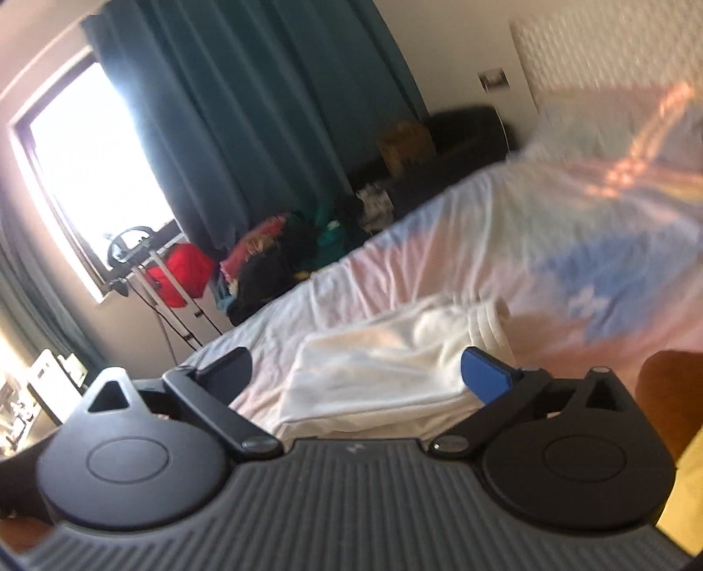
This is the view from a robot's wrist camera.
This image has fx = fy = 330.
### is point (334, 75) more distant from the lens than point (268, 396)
Yes.

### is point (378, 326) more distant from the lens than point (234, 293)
No.

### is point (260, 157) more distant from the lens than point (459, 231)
Yes.

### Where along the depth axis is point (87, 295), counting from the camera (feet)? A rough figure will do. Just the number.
5

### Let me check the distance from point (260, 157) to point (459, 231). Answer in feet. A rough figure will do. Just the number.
4

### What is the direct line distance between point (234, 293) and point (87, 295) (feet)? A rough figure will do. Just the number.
4

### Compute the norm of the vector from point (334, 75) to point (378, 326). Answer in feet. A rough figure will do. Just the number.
5

